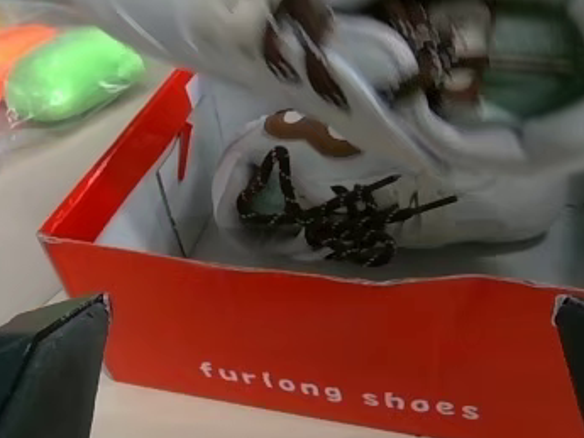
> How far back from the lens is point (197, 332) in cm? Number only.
22.1
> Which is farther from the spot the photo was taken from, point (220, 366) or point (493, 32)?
point (220, 366)
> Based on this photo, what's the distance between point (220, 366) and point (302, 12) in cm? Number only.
13.3
